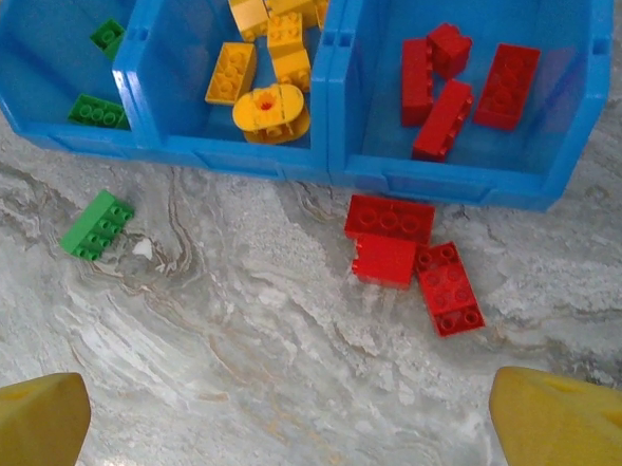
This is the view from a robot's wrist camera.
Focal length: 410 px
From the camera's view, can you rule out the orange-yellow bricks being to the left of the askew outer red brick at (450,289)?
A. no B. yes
A
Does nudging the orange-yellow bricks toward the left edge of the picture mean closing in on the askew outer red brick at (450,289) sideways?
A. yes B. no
B
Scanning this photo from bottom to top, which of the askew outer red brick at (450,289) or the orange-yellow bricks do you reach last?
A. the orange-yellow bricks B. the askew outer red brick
A
